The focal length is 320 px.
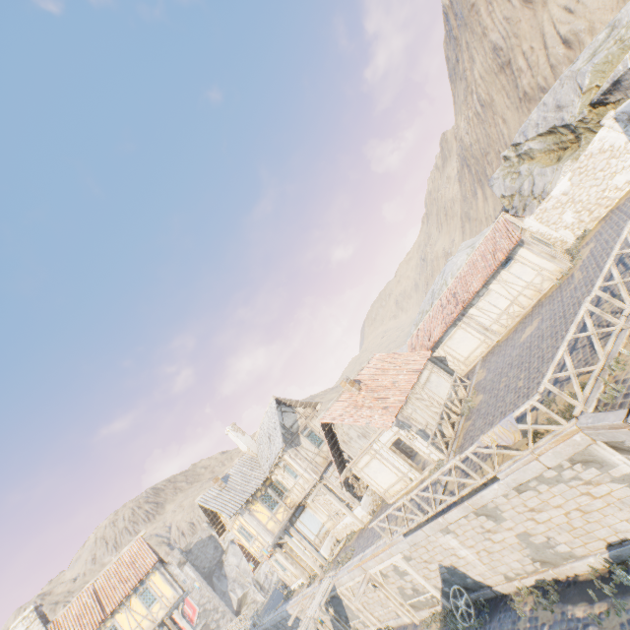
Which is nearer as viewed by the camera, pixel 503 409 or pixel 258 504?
pixel 503 409

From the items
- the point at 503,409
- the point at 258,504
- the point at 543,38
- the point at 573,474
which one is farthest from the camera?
the point at 543,38

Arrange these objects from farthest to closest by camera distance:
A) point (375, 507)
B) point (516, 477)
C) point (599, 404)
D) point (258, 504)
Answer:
1. point (258, 504)
2. point (375, 507)
3. point (516, 477)
4. point (599, 404)

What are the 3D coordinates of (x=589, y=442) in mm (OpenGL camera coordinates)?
(6837, -3179, -7855)

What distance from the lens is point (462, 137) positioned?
65000mm

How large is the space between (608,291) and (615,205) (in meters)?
9.64

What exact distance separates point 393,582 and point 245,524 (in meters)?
11.4

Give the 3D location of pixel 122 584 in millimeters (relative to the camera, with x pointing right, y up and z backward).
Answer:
(-14491, -20272, -23719)

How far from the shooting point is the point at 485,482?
10266 millimetres

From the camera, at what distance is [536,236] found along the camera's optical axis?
762 inches

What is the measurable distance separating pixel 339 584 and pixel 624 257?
21.1m

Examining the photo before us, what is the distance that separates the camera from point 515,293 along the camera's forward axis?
19.0 m

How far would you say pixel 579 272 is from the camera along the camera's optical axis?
15.4m

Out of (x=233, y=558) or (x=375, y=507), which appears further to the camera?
(x=233, y=558)

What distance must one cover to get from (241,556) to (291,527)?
43.2 m

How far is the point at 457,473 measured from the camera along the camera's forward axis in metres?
12.8

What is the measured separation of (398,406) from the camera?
53.4ft

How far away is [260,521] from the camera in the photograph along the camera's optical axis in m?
21.8

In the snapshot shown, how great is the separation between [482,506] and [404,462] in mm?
6326

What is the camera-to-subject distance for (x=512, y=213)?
2498 centimetres

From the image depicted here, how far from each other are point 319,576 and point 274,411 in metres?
11.0

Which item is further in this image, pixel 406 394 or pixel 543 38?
pixel 543 38

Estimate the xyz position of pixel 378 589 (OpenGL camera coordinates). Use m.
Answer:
(3.07, -13.24, -15.21)
